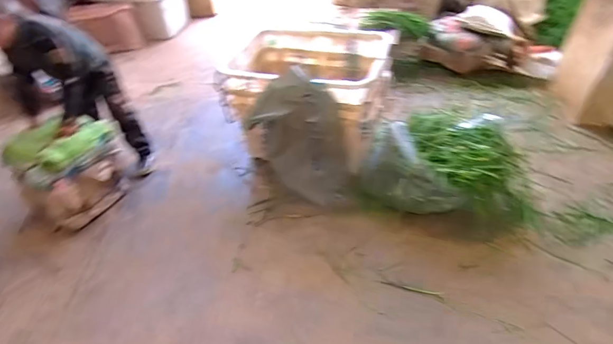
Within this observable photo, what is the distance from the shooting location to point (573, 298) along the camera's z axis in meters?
1.219

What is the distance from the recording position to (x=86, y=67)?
5.466 feet

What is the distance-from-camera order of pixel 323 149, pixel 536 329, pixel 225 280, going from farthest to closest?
pixel 323 149 > pixel 225 280 > pixel 536 329

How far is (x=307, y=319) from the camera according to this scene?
4.138 ft

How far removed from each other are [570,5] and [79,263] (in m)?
3.020

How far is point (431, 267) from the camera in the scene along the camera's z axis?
1.384 metres

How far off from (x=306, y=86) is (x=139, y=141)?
95.9 centimetres

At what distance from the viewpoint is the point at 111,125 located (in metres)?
1.733

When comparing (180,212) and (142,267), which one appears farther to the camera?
(180,212)

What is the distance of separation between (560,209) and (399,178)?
69.1 centimetres

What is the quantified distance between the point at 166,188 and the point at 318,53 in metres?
0.984

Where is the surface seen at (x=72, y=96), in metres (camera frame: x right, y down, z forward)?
(-1.007, -0.326, 1.580)

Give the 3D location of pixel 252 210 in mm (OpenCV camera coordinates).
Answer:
(-239, 169, 1620)

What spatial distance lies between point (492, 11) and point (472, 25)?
22.1 cm

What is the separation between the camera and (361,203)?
163.6cm

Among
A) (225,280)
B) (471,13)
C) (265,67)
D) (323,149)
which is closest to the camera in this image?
(225,280)

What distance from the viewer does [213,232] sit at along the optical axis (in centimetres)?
154.2

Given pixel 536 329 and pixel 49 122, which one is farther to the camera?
pixel 49 122

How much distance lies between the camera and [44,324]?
1275 mm

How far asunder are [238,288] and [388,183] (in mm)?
723

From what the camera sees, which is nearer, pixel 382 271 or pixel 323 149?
pixel 382 271

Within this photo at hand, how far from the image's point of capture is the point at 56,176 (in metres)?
1.415

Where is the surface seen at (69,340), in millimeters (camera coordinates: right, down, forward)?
(-801, 571, 1241)
